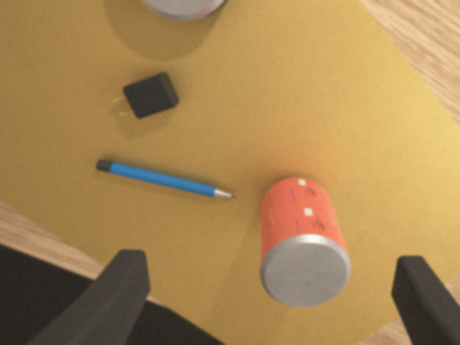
the can near (301, 244) left-right offset from the fingertips = right: 1.9 cm
the charger sideways distance from gripper = left: 10.8 cm
the marker fingertip range = 25.8 cm
measured fingertip distance to the spot at (335, 320) = 37.5 cm
the spot at (231, 1) L-R distance from jaws = left: 3.7 cm
the charger approach depth from the fingertips = 20.8 cm
